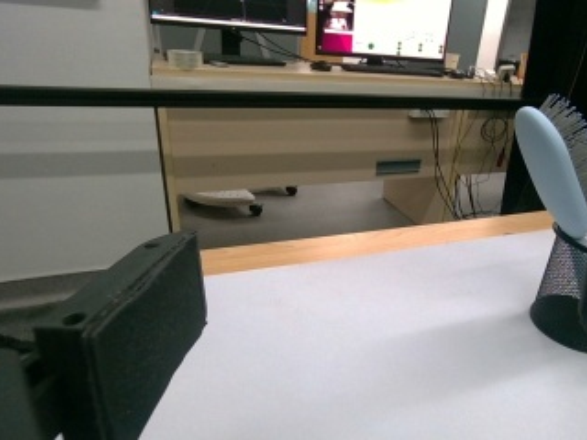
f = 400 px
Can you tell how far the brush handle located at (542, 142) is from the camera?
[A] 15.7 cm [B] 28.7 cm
B

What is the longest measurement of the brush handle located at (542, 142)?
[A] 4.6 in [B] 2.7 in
A

